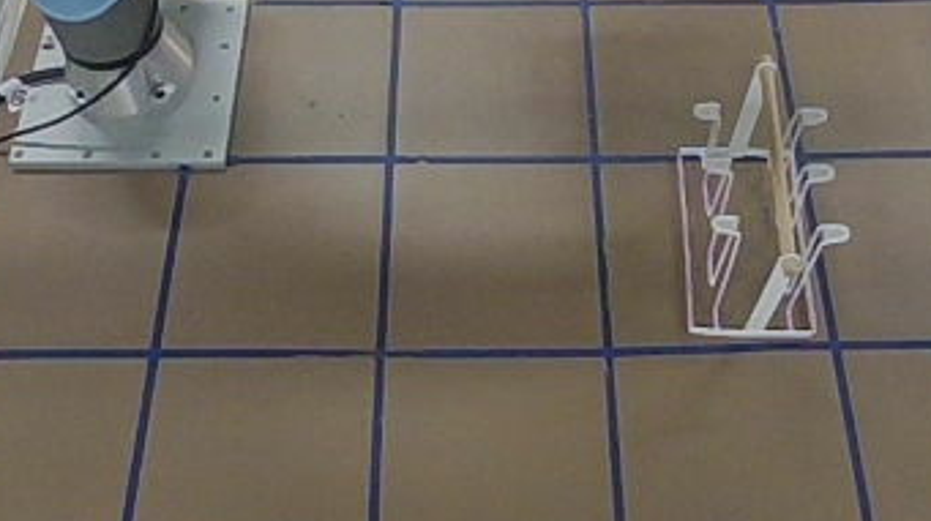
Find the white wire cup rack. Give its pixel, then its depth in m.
(749, 255), 1.117 m
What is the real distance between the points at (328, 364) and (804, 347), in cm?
50.0
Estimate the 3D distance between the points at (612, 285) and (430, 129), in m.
0.29
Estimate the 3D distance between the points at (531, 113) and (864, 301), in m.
0.43
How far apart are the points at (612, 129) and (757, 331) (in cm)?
29.7
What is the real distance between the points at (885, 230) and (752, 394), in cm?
25.8
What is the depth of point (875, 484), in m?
0.99
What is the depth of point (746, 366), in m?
1.05
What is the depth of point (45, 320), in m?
1.08
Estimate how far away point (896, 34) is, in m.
1.27
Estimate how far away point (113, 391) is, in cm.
104.4
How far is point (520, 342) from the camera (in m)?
1.07
